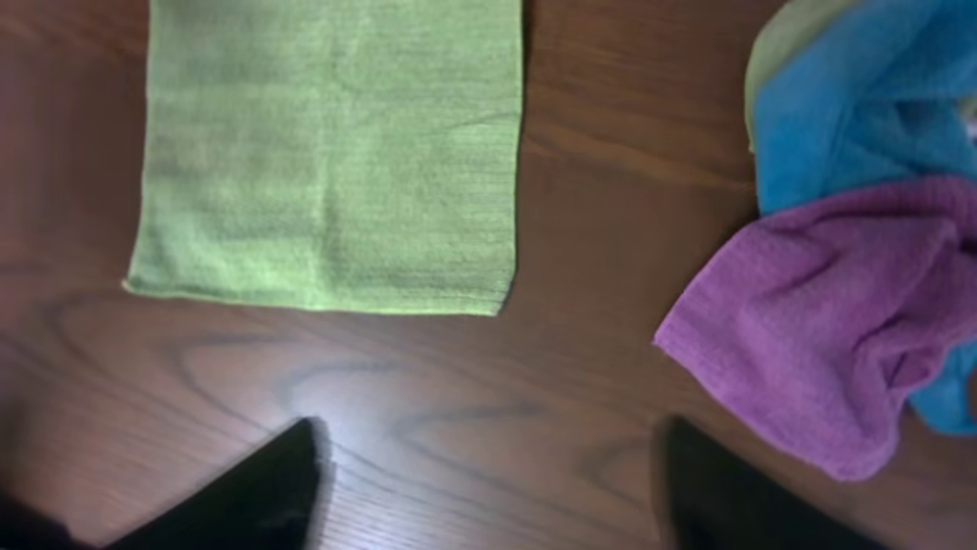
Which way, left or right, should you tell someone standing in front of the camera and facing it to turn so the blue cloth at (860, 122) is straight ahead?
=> left
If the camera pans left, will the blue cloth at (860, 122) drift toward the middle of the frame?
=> no
